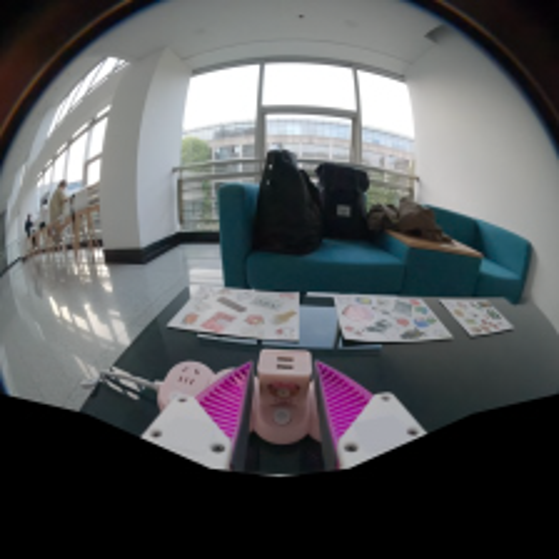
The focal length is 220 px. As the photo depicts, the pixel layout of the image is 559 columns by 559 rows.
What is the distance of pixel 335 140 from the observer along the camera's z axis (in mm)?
2352

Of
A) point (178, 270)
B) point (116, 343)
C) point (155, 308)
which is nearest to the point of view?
point (116, 343)

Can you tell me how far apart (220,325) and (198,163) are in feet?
9.559

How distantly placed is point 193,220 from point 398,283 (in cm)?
280.3

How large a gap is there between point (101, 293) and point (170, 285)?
2.346ft

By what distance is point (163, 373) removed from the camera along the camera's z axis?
0.226 metres

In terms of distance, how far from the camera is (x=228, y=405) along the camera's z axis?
94 mm

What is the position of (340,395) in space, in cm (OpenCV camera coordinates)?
(3.3, 6.4, 10.4)

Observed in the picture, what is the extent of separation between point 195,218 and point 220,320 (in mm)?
2854

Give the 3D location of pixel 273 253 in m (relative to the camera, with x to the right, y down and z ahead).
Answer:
(-0.025, -0.093, 0.794)

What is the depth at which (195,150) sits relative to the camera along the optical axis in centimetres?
251.2

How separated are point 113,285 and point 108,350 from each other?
972mm

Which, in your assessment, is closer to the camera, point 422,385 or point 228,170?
point 422,385

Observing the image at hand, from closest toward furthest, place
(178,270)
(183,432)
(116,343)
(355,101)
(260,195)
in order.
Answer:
(183,432) < (260,195) < (116,343) < (178,270) < (355,101)

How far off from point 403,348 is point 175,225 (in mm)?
3074

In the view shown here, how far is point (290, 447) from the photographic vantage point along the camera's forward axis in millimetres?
151

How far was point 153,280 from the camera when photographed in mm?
1648

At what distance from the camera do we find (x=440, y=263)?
2.272 ft

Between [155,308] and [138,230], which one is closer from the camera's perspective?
[155,308]

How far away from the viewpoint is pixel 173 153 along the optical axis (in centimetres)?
230.7

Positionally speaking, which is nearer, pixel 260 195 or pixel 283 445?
pixel 283 445

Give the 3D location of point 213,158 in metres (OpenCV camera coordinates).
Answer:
(-0.906, -1.633, 2.541)

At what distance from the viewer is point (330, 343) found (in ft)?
0.975
